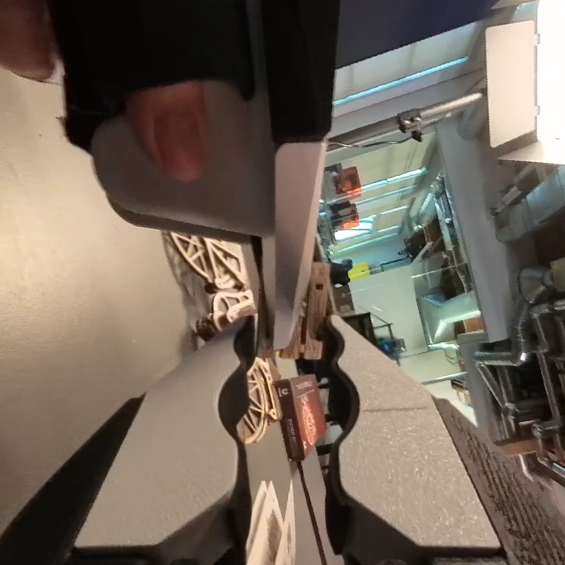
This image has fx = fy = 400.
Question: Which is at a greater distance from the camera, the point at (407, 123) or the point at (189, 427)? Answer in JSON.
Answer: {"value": "point at (407, 123)"}

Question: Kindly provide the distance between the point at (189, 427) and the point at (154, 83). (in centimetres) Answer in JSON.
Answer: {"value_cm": 7.5}

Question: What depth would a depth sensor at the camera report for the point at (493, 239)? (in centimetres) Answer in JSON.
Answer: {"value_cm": 493.4}

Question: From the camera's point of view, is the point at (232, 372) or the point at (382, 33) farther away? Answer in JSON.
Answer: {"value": "point at (382, 33)"}

